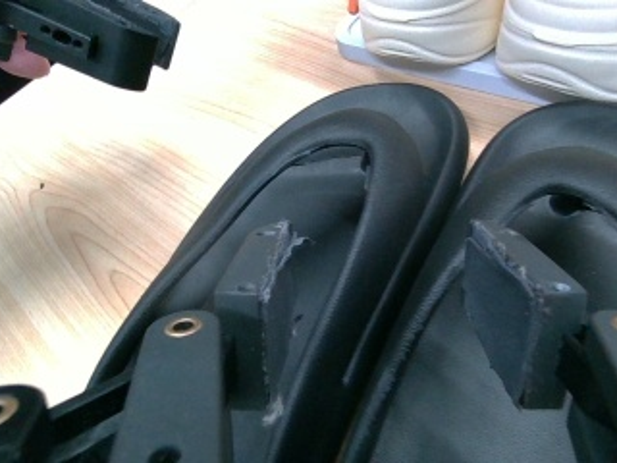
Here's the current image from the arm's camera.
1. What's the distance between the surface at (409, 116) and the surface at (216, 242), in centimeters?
Roughly 11.4cm
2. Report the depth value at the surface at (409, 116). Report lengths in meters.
Roughly 0.212m
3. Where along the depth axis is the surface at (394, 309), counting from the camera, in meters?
Roughly 0.145m
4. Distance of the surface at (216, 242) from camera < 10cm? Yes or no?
No
